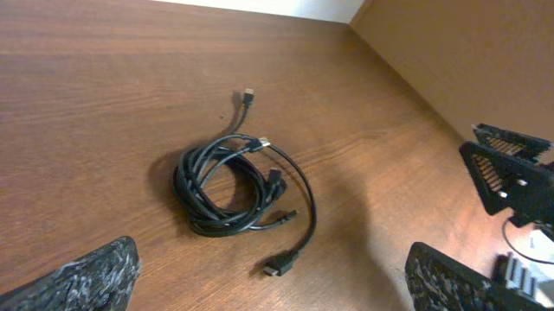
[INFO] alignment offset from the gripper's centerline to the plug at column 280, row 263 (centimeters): 0.2 to the right, 16.6 down
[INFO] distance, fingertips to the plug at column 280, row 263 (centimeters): 22.4
